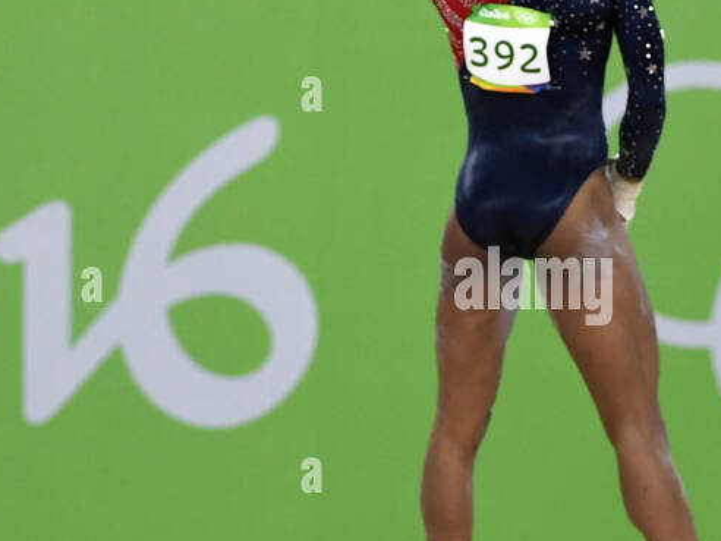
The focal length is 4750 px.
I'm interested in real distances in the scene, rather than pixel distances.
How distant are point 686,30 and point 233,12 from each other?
1.34 meters

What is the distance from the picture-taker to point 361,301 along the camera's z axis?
14080 mm

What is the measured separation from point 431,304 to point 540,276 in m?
2.16

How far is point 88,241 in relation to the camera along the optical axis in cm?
1409

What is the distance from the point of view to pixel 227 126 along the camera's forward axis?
14.1 metres

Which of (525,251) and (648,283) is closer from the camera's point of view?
(525,251)

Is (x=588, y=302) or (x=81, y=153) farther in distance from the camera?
(x=81, y=153)

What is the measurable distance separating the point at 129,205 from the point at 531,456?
140 centimetres

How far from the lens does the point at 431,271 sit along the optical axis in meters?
14.0

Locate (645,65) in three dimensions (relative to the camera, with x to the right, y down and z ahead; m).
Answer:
(0.69, -0.50, 11.48)

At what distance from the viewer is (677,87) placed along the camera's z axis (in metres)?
14.0

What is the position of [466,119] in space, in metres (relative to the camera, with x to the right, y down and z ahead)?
(0.30, -0.42, 13.38)

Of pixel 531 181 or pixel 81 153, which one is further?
pixel 81 153

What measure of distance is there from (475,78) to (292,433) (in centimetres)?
262

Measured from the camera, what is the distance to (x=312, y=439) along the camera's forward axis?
554 inches

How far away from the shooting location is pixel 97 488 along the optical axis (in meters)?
14.1

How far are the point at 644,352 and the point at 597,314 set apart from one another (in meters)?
0.64

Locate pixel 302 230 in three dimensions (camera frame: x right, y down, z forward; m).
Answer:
(-0.17, -0.12, 14.14)

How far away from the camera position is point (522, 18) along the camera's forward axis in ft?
37.5

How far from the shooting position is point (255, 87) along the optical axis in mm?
14126

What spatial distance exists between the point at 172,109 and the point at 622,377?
212cm
